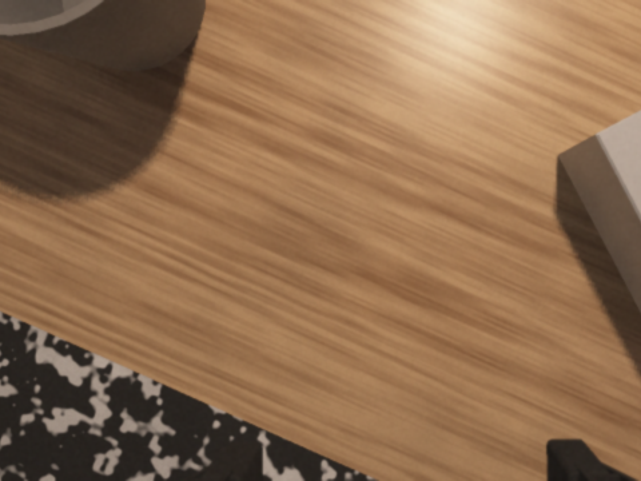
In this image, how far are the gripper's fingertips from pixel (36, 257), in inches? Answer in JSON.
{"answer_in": 7.2}
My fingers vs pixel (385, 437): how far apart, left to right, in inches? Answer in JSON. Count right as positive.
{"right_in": -0.3}
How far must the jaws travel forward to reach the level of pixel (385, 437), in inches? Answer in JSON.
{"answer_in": 3.6}
